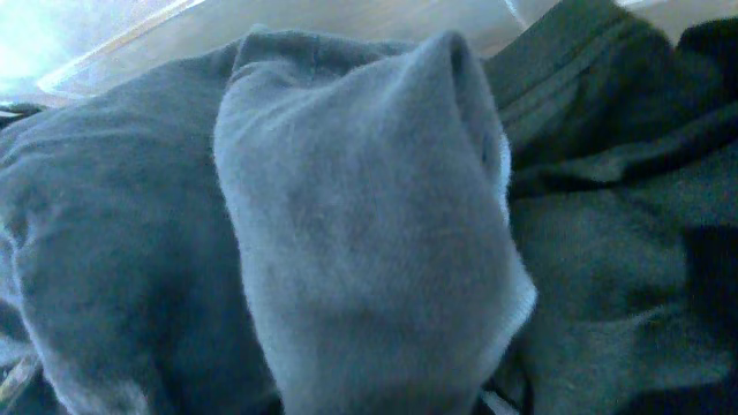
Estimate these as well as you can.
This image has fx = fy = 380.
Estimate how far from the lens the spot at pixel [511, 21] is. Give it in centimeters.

~15.6 centimeters.

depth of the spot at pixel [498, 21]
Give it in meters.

~0.159 meters.

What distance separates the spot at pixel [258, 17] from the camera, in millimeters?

~225 millimeters.

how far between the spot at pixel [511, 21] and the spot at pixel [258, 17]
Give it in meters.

~0.148 meters.

